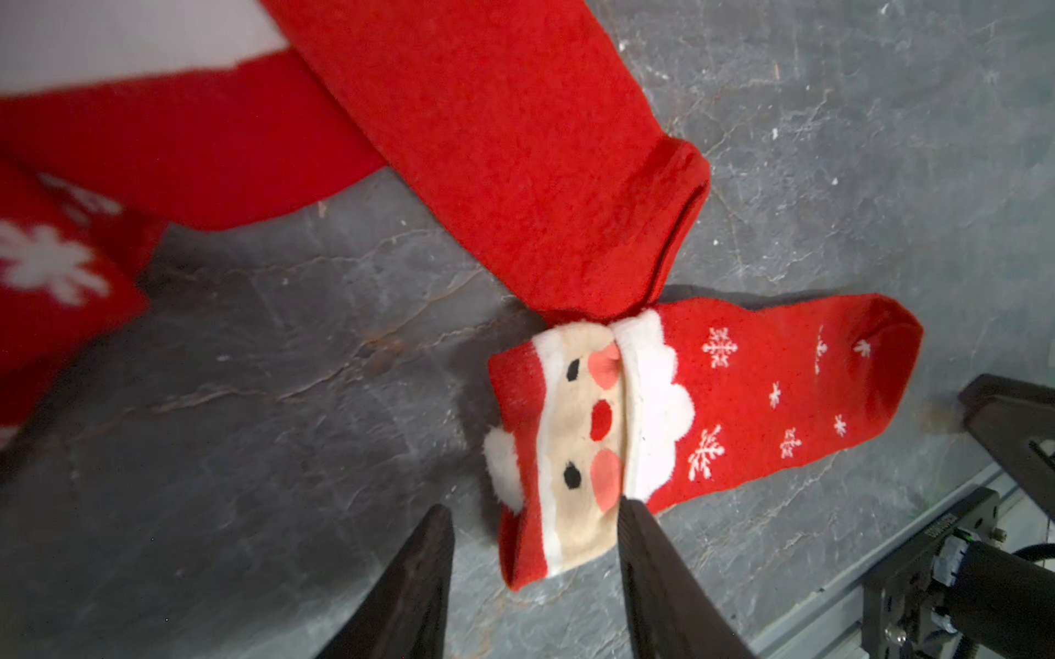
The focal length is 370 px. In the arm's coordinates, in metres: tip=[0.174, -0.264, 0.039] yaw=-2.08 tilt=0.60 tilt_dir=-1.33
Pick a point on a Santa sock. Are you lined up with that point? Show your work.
Santa sock: at (661, 408)
Where the gripper would land, going straight down: (513, 504)
Offset right in the image ≈ 0.059 m
Offset up in the image ≈ 0.017 m
Image right, in the arm's axes = (cos(yaw), sin(yaw)) = (cos(-2.08), sin(-2.08)) = (-0.487, -0.873)
Image up, in the arm's axes = (-sin(yaw), cos(yaw)) = (0.873, -0.487)
Move = offset right · image right + offset up · image up = 0.059 · (-0.487, -0.873) + 0.017 · (0.873, -0.487) = (-0.014, -0.060) m
New position = tip + move = (0.174, -0.264) + (-0.014, -0.060) = (0.160, -0.324) m
Distance to move = √((-0.014)² + (-0.060)²) = 0.062 m
Lined up (within 0.02 m)? 0.062 ≥ 0.02, so no
